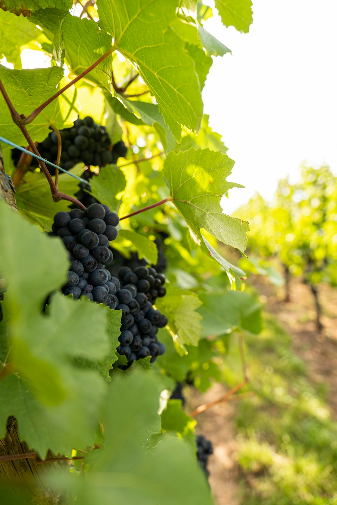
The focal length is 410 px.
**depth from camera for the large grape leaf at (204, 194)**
33.6 cm

